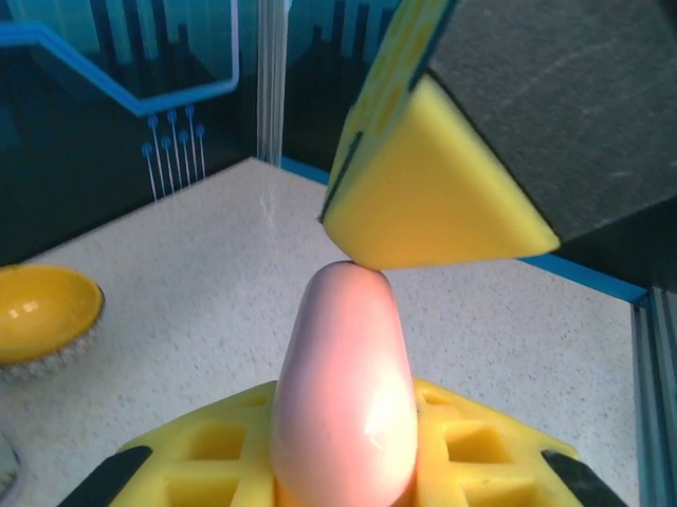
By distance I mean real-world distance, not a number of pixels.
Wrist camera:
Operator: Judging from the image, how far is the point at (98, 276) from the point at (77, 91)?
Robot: roughly 23.0 cm
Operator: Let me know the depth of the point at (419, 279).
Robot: Estimated at 58.2 cm.
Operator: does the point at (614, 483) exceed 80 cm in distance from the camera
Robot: no
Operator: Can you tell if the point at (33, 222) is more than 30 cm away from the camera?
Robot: yes
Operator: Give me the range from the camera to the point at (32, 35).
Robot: Approximately 44.1 cm.
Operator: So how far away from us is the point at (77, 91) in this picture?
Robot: Roughly 50.3 cm from the viewpoint.
